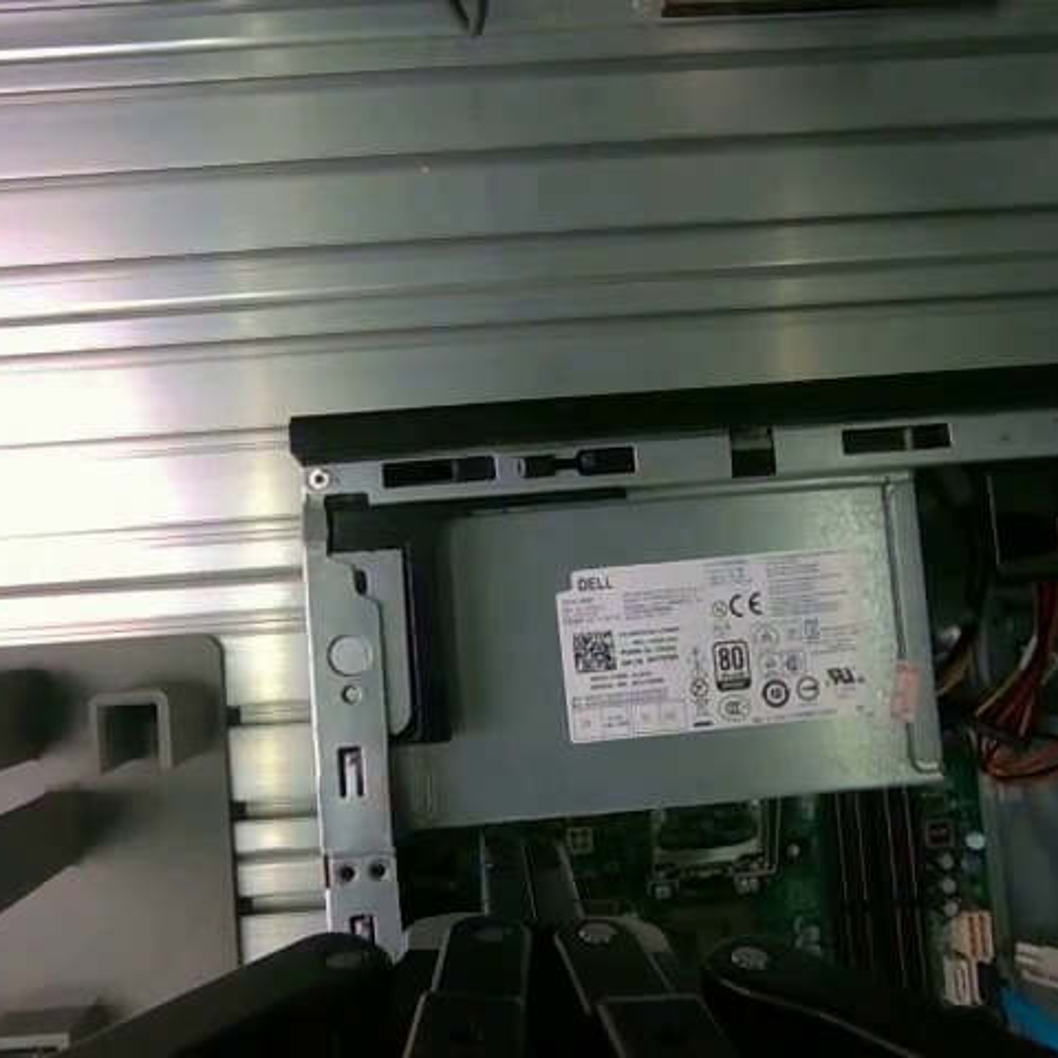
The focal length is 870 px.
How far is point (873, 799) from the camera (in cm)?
34.8
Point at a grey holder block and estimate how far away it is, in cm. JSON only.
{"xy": [155, 721], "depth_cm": 35.4}
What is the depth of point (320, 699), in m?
0.200
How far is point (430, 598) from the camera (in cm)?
20.6
